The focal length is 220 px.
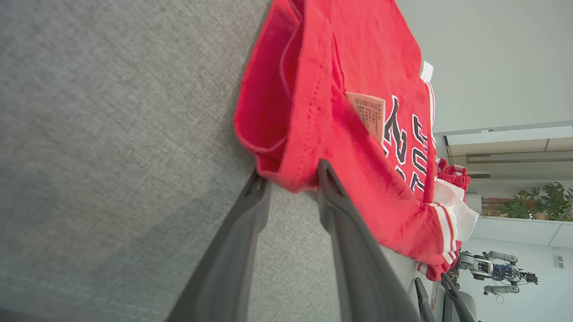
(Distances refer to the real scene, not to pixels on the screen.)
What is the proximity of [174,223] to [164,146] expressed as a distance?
3.3 cm

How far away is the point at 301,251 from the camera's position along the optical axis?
141mm

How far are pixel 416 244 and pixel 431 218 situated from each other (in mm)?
35

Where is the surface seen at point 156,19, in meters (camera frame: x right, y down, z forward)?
(-0.046, -0.047, 0.074)

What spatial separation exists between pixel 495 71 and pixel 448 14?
231 millimetres

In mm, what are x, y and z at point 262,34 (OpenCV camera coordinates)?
(-11, -57, 102)

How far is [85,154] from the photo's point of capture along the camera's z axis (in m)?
0.068

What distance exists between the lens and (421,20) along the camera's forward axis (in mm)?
584

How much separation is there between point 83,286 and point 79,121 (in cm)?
6.4

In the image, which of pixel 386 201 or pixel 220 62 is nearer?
pixel 220 62

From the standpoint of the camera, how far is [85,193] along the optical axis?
70 mm

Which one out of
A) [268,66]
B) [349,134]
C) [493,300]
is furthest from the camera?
[493,300]

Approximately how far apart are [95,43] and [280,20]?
0.253 ft

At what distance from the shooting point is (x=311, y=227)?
0.143m

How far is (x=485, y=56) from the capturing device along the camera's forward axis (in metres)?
0.588

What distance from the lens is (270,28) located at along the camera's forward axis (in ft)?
0.341

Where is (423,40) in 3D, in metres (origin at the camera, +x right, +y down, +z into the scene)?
(0.400, -0.336, 0.624)

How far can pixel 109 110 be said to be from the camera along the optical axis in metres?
0.070

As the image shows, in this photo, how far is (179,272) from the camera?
0.098 m

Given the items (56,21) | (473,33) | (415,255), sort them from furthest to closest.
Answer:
(473,33), (415,255), (56,21)

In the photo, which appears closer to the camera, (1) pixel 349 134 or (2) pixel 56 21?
(2) pixel 56 21

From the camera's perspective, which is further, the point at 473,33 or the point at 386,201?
the point at 473,33

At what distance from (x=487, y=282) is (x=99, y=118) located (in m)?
3.399
